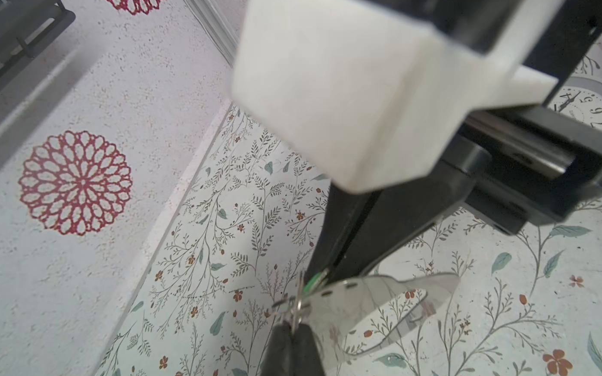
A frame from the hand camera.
(1) Distance of the spot at (587,105) from the lens? (in millimeters)
Solution: 300
(2) Given the spot at (79,294) and the spot at (11,197), return the one closer to the camera.
Solution: spot at (11,197)
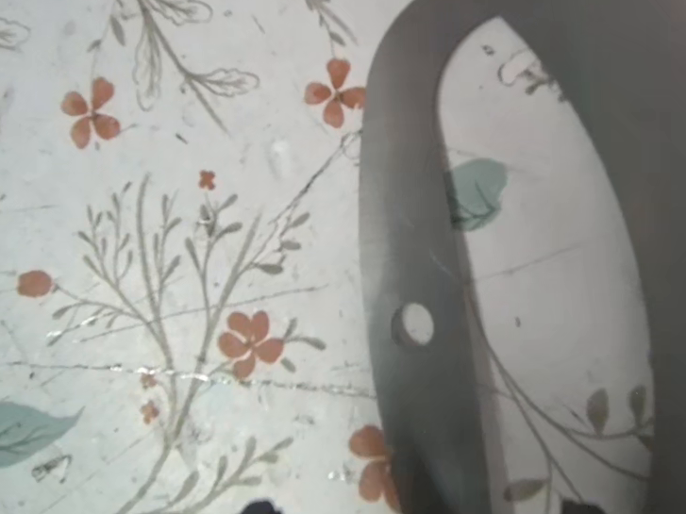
(3) Distance of the spot at (62,144) from the lens? (in millimeters)
Solution: 144
(4) Given the spot at (172,319) and the spot at (496,95), return the one closer to the camera.
Solution: spot at (496,95)
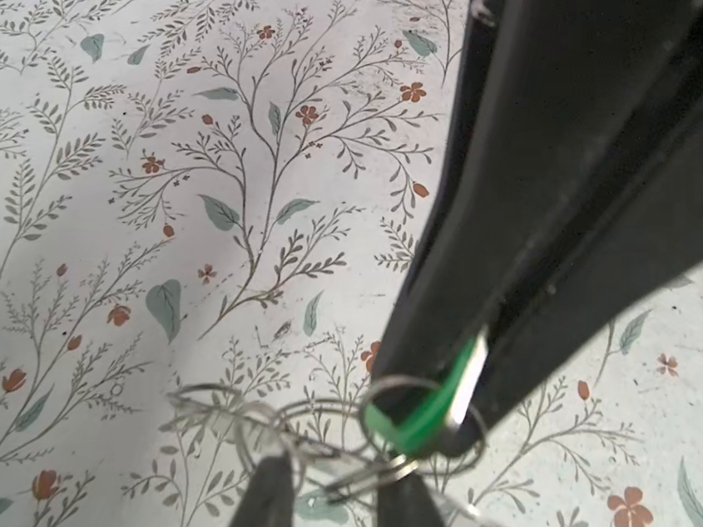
(5) Distance of the green-tagged key @ (426,412) from the lens? (in millimeters)
Solution: 83
(6) Given the spot at (645,155) and the spot at (629,379), return the one closer to the camera.
Solution: spot at (645,155)
